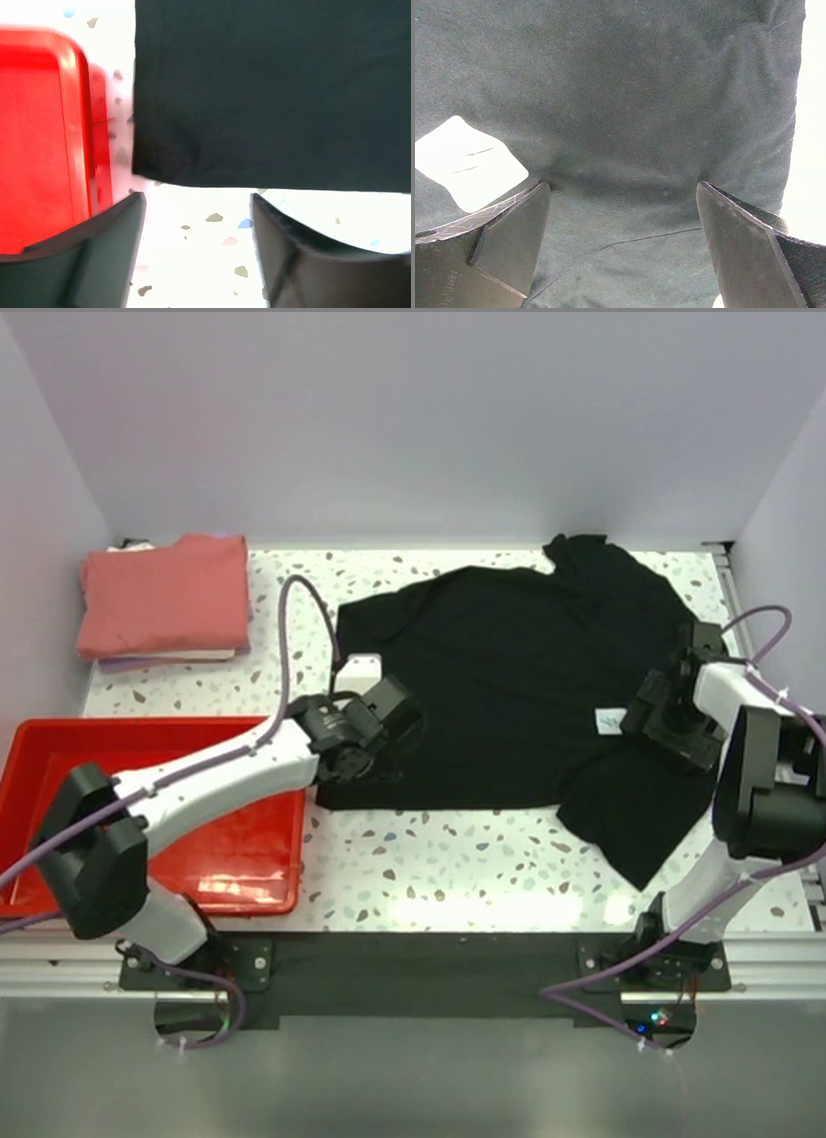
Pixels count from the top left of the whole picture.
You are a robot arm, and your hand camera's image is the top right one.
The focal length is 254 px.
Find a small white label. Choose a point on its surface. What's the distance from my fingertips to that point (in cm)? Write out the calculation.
Where the fingertips would meet: at (623, 188), depth ≈ 14.9 cm
Small white label: at (470, 164), depth ≈ 14.0 cm
Forward = object depth - fingertip depth = 14.0 - 14.9 = -0.9 cm
Right of the fingertips ≈ -8.6 cm
Down from the fingertips ≈ -1.5 cm
Total distance = √(forward² + right² + down²) = √((-0.9)² + (-8.6)² + (-1.5)²) = 8.8 cm
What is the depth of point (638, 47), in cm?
11.0
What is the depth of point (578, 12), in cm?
10.2
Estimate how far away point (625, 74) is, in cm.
11.7
